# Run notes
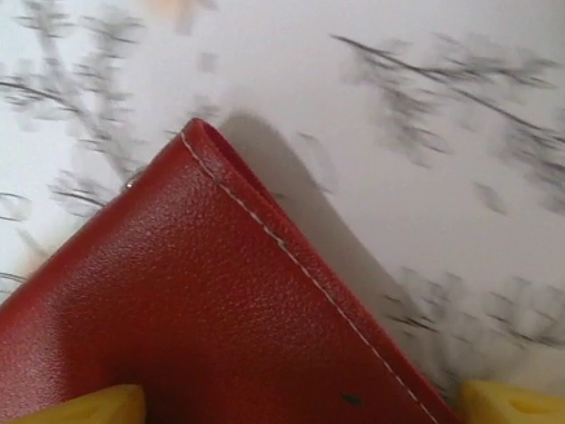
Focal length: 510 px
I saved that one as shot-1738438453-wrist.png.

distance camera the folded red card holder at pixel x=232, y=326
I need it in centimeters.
8.6 cm
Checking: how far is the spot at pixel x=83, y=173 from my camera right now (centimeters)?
10.4 cm
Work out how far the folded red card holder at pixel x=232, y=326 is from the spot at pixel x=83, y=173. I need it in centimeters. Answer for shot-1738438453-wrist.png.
4.6 cm
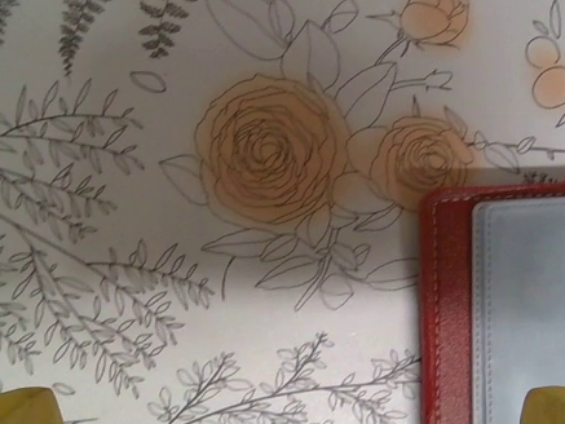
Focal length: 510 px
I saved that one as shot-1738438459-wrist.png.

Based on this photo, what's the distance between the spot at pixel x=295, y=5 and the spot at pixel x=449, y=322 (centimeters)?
9.5 cm
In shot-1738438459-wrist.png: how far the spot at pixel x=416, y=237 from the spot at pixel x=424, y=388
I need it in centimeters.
4.3 cm
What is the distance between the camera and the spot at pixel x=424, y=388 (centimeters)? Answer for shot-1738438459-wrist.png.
14.0 cm
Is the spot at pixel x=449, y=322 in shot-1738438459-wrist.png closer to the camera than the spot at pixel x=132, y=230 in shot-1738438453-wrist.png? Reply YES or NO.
NO
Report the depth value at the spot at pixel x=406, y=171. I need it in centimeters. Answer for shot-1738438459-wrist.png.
13.6 cm
